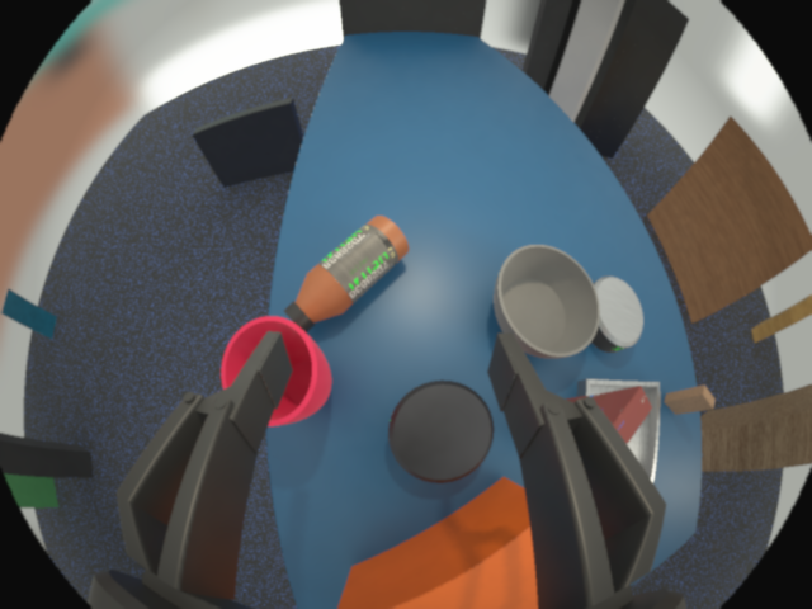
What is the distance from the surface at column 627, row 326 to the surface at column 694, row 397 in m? 0.14
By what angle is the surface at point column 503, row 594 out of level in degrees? 0
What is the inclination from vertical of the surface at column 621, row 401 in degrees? 1
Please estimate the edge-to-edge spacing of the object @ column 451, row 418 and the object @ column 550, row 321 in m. 0.06
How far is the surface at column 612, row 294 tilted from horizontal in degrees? 0
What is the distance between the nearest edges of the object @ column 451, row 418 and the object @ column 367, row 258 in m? 0.09
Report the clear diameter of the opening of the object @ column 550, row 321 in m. 0.11
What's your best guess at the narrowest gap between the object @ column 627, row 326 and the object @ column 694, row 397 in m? 0.11
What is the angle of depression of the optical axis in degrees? 68
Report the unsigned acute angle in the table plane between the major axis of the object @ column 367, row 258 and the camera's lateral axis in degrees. 47
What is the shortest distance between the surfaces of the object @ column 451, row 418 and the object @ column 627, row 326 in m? 0.15
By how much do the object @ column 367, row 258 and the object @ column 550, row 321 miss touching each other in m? 0.09
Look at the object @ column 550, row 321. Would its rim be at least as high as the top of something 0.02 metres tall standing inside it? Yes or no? Yes
